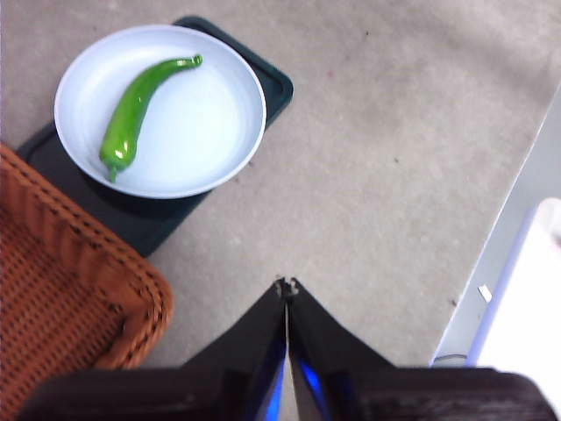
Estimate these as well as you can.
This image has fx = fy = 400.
(1) Depth reading at the pepper at (132,110), in inches? Return JSON.
Solution: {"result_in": 15.2}
(2) Give me the depth of the point at (141,76). In inches, please. Return JSON.
Solution: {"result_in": 16.1}
(3) The point at (271,371) vs the plate at (210,122): is the first one farther from the camera? Return JSON.
Solution: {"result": false}
(4) How much farther than the point at (172,304) is the point at (86,202) from the camera, in inches? Return JSON.
Solution: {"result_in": 2.8}
(5) Report the depth value at the point at (333,230). In inches, please. Return JSON.
Solution: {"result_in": 16.1}
